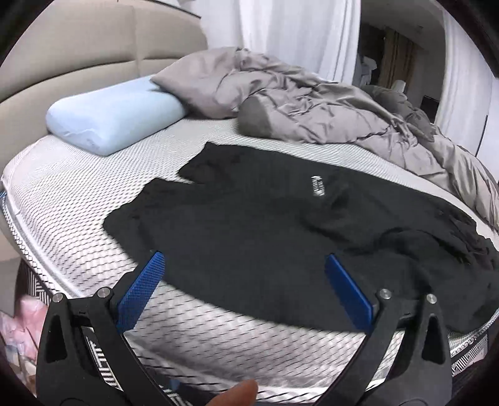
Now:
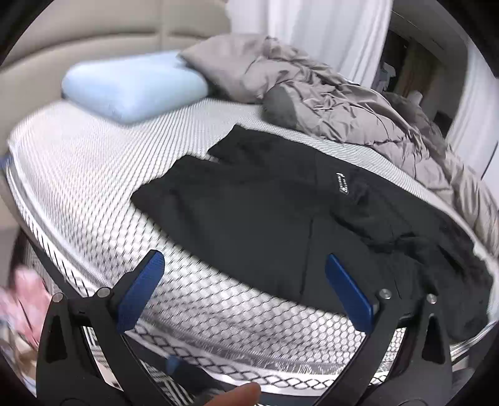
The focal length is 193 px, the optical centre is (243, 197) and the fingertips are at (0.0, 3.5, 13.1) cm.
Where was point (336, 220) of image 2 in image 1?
[307, 228]
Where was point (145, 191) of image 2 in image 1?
[115, 217]
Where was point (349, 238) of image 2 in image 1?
[326, 243]
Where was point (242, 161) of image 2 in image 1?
[210, 178]
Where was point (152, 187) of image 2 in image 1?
[119, 213]
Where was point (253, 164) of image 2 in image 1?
[221, 180]
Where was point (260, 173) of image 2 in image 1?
[228, 188]
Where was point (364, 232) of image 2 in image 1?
[340, 236]
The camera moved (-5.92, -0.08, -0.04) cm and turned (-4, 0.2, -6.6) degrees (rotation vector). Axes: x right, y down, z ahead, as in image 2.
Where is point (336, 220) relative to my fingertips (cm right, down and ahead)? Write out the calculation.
Match in image 1: (307, 228)
Lens distortion: too large to triangulate
Depth by eye ≈ 29.8 cm
Right of the camera ≈ 15.8 cm
Down from the camera ≈ 3.9 cm
Offset = (right, down, depth) - fingertips = (15.8, 3.9, 29.8) - (0.0, 3.5, 13.1) = (15.8, 0.4, 16.7) cm
Between the fingers? no
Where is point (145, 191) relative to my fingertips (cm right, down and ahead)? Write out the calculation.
Match in image 1: (115, 217)
Lens distortion: too large to triangulate
Depth by eye ≈ 25.0 cm
Right of the camera ≈ -14.0 cm
Down from the camera ≈ -0.9 cm
Offset = (right, down, depth) - fingertips = (-14.0, -0.9, 25.0) - (0.0, 3.5, 13.1) = (-14.0, -4.4, 11.9) cm
Between the fingers? no
